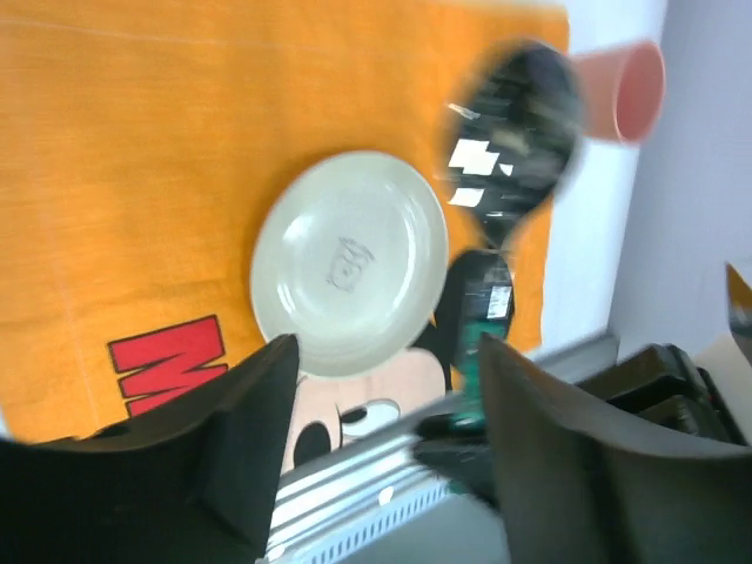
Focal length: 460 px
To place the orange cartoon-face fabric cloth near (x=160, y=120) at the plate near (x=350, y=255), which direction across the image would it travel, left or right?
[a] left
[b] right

[b]

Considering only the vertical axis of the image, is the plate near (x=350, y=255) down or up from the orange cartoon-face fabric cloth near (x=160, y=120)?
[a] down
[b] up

[a]

